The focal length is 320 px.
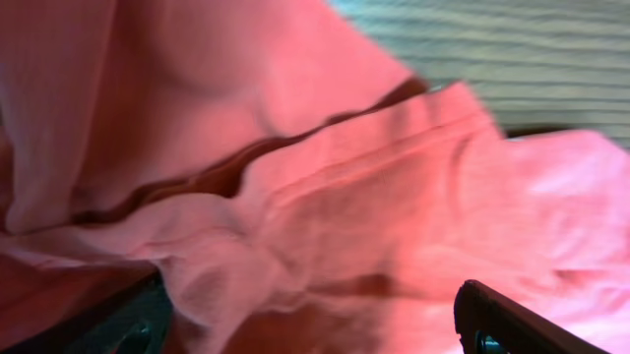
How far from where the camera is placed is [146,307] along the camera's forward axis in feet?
0.267

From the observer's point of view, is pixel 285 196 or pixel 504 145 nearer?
pixel 285 196

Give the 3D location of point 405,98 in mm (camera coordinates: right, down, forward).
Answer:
(35, -31, 125)

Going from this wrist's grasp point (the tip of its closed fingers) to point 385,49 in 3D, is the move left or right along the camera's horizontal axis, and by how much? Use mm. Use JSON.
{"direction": "right", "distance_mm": 26}

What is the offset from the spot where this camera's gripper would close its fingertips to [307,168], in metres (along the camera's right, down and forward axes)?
(-0.002, -0.037, 0.024)

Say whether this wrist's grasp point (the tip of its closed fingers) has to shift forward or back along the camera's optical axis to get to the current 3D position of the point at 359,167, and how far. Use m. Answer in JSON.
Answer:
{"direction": "forward", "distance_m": 0.032}

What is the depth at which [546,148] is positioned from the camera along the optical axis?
6.30 inches

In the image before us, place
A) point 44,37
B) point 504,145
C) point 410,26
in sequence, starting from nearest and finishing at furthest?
point 44,37 < point 410,26 < point 504,145

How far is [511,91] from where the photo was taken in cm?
14.0

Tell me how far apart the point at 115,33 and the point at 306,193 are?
7.8 cm

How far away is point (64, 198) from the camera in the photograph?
0.315ft

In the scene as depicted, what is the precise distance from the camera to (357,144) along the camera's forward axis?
0.124 meters

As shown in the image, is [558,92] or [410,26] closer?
[410,26]

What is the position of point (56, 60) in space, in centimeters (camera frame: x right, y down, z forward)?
(-7.0, -3.2, 8.5)

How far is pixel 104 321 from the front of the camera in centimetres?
6.6

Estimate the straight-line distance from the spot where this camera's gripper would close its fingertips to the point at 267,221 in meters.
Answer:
0.034

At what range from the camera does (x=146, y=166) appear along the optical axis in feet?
0.336

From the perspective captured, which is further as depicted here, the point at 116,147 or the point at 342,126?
the point at 342,126

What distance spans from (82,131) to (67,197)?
21 mm

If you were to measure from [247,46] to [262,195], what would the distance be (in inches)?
1.96

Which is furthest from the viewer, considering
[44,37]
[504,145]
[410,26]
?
[504,145]

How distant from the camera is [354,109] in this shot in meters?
0.120

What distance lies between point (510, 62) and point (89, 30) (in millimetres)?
152

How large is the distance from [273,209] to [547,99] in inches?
5.43

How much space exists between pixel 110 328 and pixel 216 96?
0.068 meters

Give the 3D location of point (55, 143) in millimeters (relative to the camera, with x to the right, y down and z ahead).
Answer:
(-75, -10, 91)

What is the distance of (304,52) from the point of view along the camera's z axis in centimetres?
10.7
